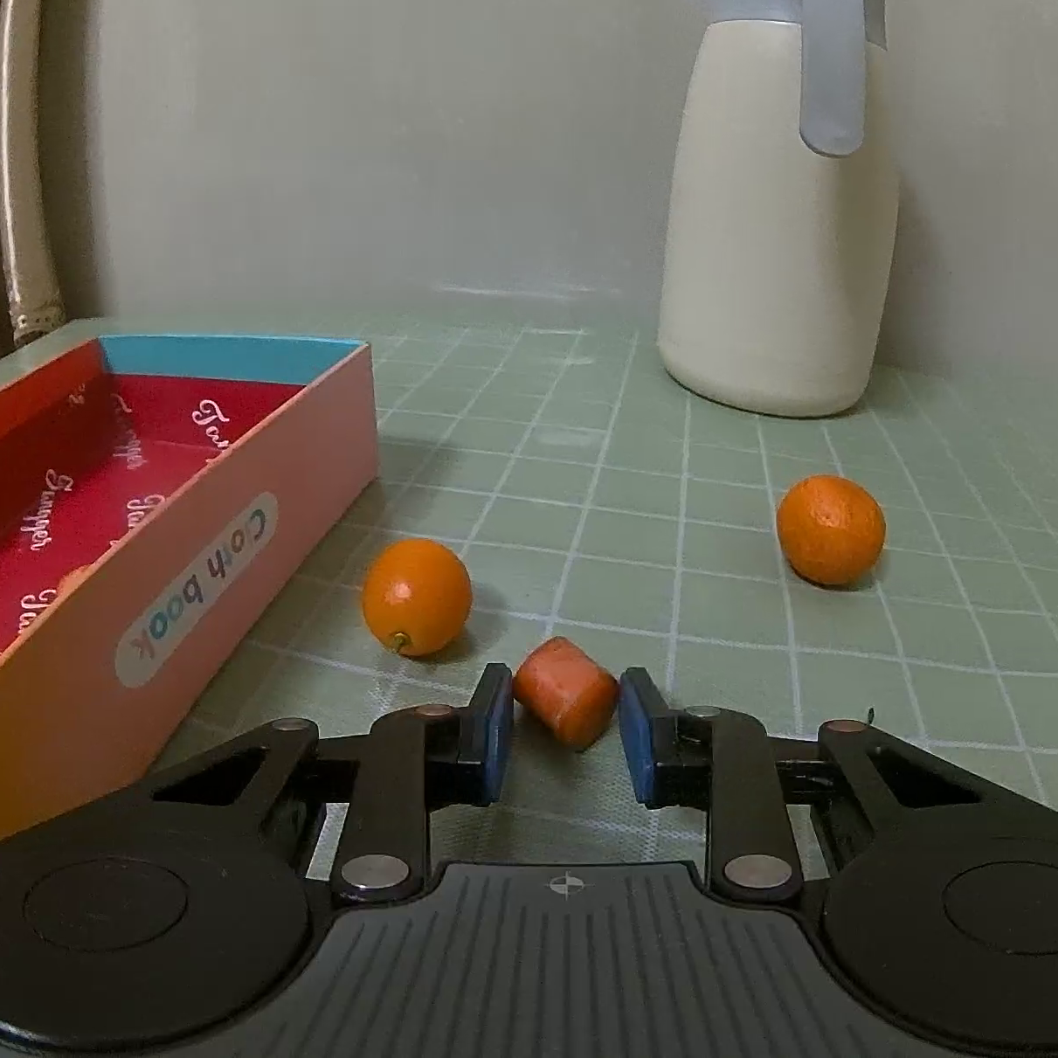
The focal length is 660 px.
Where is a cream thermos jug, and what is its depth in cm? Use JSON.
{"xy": [784, 196], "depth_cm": 27.0}
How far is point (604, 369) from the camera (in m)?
0.38
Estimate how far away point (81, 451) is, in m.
0.26
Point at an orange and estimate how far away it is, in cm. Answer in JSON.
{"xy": [415, 602], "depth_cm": 16.8}
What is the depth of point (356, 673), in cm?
17.5
